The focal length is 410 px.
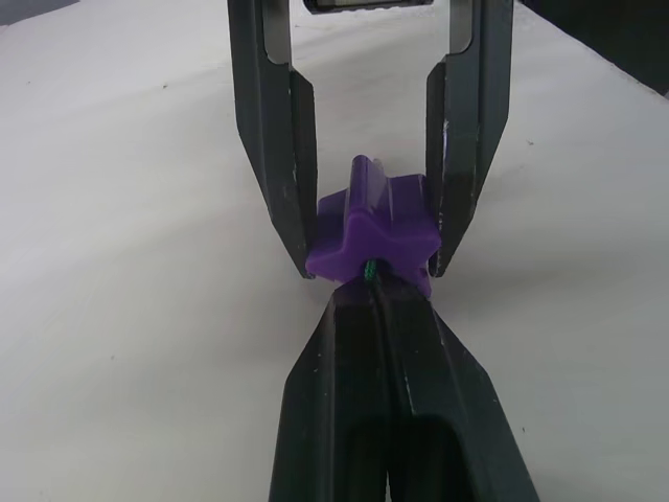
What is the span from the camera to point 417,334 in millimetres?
66

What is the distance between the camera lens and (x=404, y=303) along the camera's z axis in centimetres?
7.3

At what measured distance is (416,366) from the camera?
0.201 ft

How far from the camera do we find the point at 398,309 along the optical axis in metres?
0.072

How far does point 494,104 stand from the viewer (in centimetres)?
8.7

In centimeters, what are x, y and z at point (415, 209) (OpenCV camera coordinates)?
(2.0, -1.0, 10.0)

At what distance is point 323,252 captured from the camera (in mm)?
99

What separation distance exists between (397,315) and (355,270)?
0.029 metres

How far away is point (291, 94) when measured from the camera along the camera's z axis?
3.50 inches

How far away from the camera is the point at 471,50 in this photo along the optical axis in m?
0.083

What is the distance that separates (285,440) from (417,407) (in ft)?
0.063

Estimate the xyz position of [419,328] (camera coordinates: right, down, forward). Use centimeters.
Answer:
(1.4, 1.3, 6.7)

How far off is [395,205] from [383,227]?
1.2 cm

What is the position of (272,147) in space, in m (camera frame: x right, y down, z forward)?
(-0.014, -0.023, 0.091)

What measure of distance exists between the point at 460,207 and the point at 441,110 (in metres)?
0.022

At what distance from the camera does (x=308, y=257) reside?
0.101 metres
